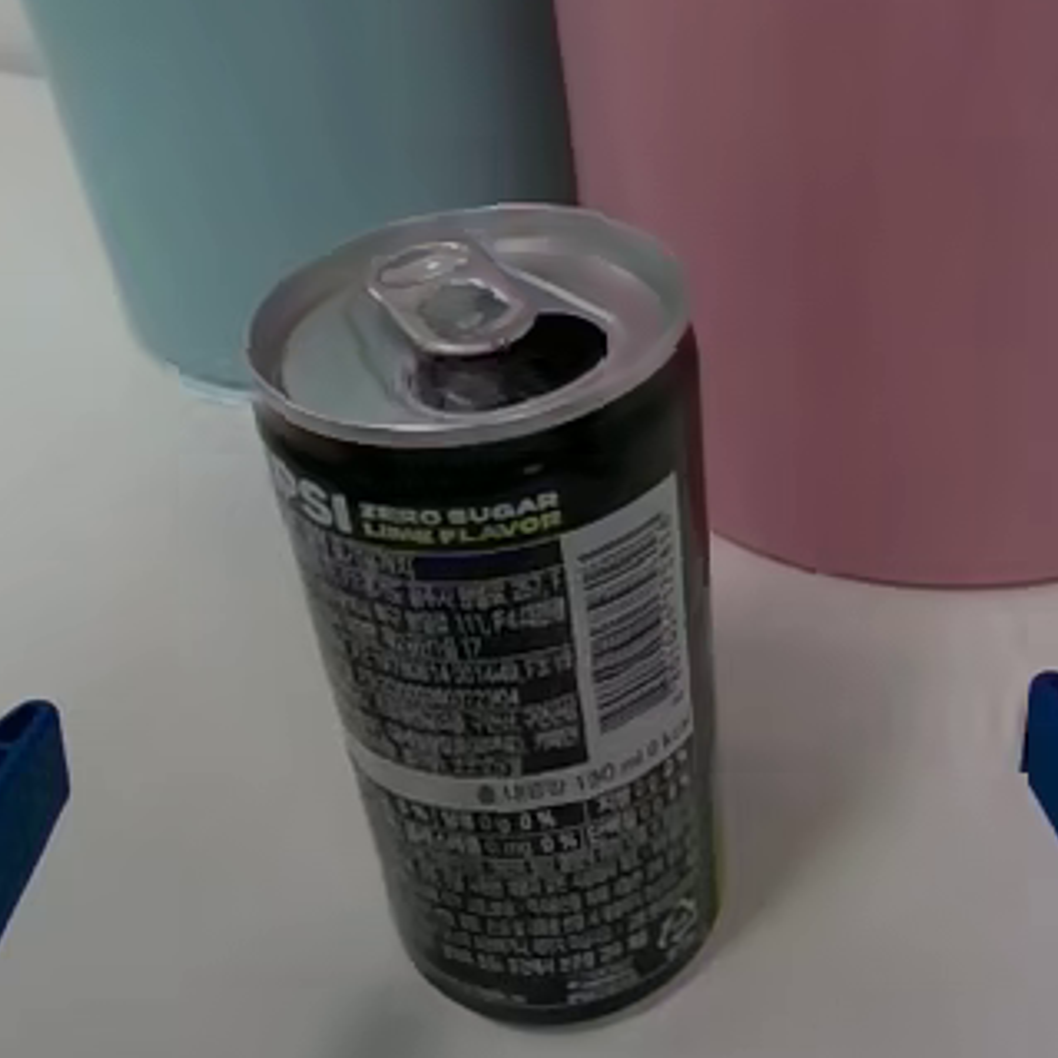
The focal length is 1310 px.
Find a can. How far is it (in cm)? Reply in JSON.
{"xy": [502, 611], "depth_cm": 14.0}
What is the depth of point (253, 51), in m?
0.279
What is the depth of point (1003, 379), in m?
0.222
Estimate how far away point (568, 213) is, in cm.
16.6
